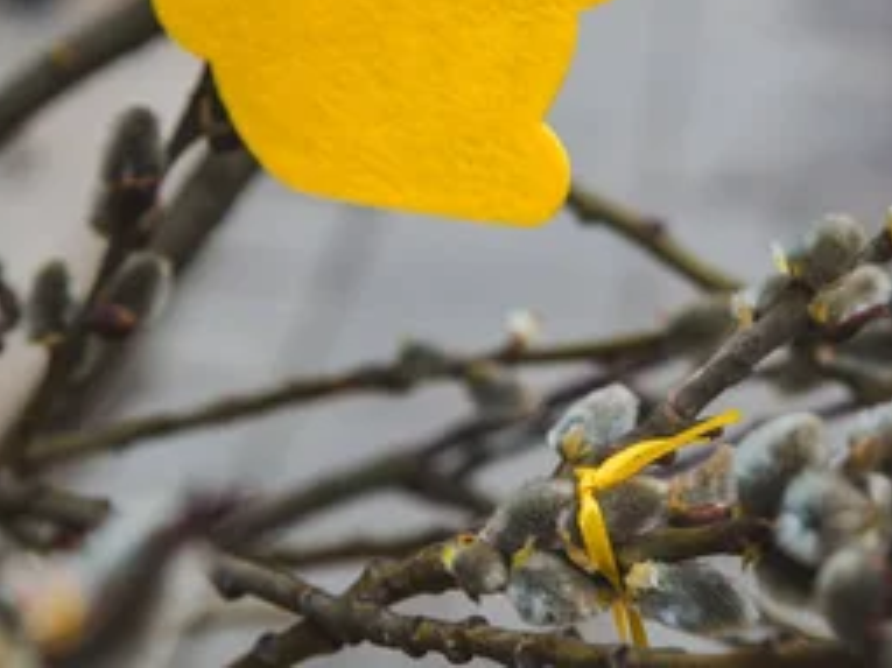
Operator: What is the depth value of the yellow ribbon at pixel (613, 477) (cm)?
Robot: 43.3
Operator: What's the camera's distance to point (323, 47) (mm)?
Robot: 491
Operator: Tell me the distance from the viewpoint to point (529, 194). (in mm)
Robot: 495
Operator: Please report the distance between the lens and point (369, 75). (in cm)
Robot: 49.3
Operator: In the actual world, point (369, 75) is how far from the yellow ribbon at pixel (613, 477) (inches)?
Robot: 3.6
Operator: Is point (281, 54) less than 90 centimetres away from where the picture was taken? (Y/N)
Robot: Y
